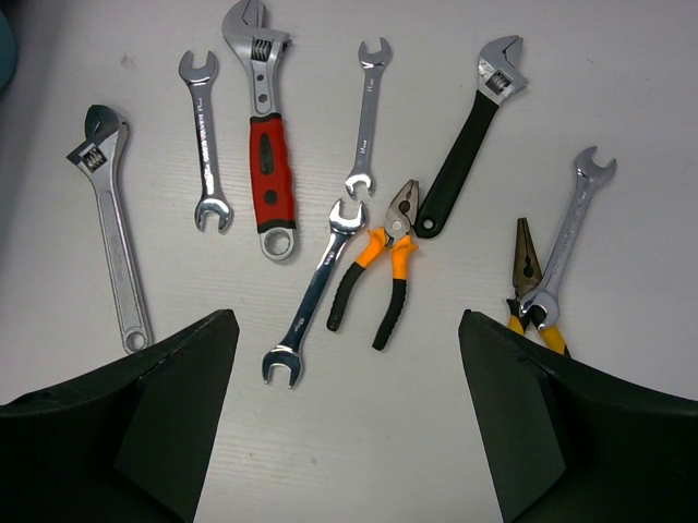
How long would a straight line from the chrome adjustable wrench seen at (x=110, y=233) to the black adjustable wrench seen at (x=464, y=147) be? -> Looks like 325 millimeters.
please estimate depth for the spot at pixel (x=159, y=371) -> It's about 91 millimeters away.
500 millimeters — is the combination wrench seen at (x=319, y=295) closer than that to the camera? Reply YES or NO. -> YES.
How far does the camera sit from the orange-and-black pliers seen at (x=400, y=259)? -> 346 millimeters from the camera.
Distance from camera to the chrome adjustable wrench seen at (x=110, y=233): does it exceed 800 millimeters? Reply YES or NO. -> NO.
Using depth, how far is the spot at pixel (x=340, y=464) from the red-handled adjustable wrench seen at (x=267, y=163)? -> Just about 257 millimeters.
